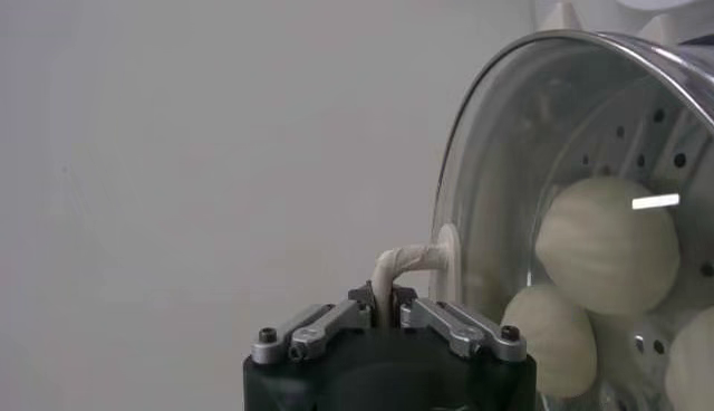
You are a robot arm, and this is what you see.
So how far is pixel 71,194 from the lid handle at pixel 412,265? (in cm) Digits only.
50.4

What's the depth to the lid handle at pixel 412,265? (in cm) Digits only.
22.5

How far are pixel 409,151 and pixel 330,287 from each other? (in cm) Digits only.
23.1

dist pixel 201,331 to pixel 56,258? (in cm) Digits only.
21.4

